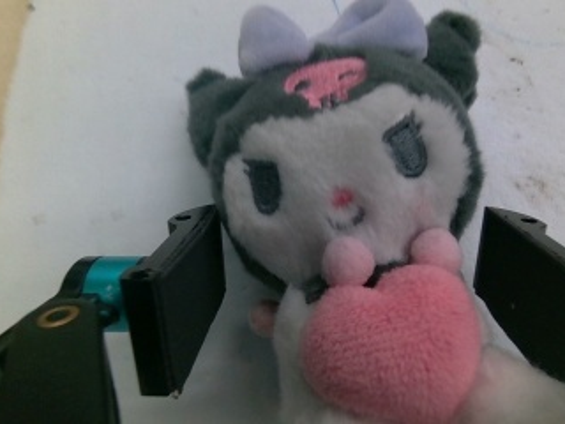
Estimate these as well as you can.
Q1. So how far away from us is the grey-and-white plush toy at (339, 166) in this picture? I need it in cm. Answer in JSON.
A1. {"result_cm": 7.0}

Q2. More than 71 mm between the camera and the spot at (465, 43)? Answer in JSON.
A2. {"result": true}

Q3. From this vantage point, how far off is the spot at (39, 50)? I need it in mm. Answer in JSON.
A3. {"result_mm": 168}

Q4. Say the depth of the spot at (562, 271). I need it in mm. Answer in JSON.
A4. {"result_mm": 64}

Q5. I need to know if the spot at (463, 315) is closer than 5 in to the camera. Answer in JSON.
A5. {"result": true}

